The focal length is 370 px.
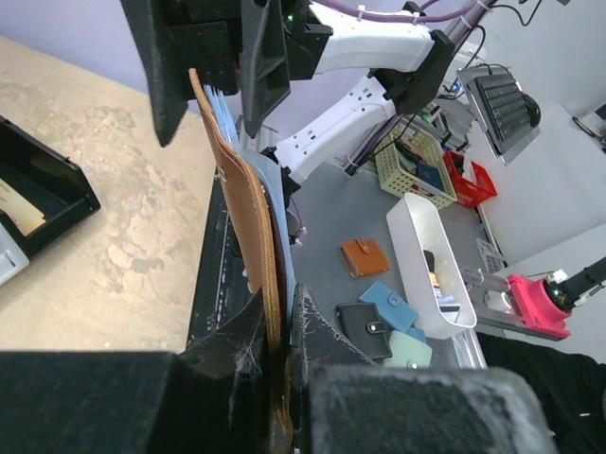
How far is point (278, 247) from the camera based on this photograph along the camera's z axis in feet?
0.380

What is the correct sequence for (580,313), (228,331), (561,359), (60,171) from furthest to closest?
1. (580,313)
2. (561,359)
3. (60,171)
4. (228,331)

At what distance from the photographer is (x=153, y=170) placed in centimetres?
65.7

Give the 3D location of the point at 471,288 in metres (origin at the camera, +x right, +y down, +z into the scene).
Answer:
(0.409, 0.145, 0.919)

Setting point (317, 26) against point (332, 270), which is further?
point (332, 270)

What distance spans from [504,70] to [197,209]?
0.756 m

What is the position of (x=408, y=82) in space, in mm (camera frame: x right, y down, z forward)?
(141, -207, 514)

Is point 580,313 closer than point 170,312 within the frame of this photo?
No

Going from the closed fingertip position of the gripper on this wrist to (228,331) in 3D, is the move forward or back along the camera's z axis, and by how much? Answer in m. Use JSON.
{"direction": "back", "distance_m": 0.056}

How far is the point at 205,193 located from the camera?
2.264 ft

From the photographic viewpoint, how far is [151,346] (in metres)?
0.484

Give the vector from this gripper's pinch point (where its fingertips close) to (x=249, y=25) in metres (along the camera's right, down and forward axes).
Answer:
(-0.026, -0.145, 0.066)

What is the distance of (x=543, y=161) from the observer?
8.968 feet

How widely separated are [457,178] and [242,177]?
3092mm

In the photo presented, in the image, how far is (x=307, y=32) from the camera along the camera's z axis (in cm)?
35.6

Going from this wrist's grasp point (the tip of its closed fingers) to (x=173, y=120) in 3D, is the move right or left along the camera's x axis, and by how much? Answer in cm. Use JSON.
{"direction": "left", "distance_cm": 7.3}

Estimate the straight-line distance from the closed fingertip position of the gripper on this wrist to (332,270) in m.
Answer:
0.581

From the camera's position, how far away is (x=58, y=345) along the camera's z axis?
0.432m

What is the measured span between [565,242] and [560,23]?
1363mm

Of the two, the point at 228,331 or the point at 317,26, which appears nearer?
the point at 228,331

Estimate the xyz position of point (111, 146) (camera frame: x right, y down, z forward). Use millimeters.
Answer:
(-345, -148, 641)

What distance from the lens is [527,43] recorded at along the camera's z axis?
2.334 metres

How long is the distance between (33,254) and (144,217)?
0.560ft

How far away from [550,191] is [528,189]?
176mm

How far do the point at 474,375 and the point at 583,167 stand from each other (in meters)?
3.075

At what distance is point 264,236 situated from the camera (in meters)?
0.113

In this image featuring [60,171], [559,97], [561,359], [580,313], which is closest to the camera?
[60,171]
